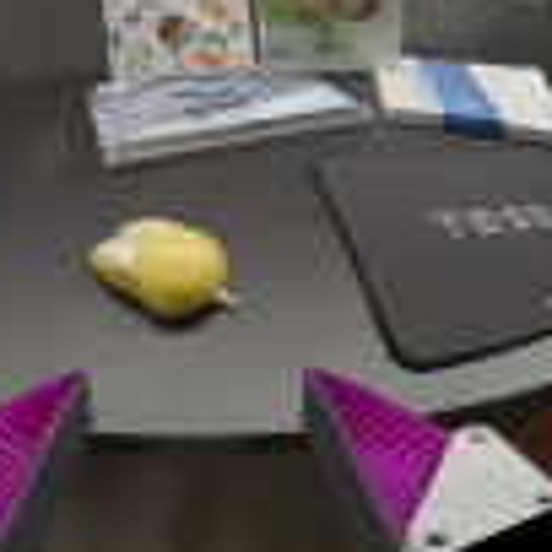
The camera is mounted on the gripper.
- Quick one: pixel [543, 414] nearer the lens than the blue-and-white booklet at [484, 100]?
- No.
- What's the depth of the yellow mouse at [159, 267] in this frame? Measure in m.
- 0.28 m.
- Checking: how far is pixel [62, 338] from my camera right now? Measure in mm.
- 269 mm.
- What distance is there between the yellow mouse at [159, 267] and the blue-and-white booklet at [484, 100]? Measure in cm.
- 50 cm.
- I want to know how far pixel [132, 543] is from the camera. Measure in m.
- 1.09 m.
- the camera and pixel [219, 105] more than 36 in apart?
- No.
